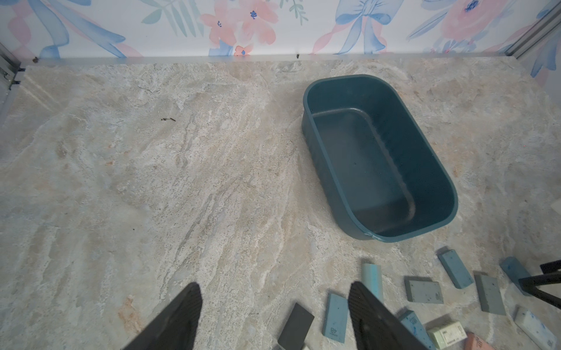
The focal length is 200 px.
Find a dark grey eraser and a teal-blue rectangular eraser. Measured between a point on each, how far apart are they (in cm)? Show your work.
Dark grey eraser: at (486, 282), depth ≈ 27.7 cm
Teal-blue rectangular eraser: at (337, 305), depth ≈ 24.2 cm
Gap in the image plane ≈ 22.1 cm
Depth gap = 27.7 - 24.2 = 3.5 cm
Total distance = √(gap in the image plane² + depth gap²) = √(22.1² + 3.5²) = 22.4 cm
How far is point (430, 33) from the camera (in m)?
0.48
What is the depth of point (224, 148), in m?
0.32
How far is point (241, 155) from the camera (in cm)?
31.7
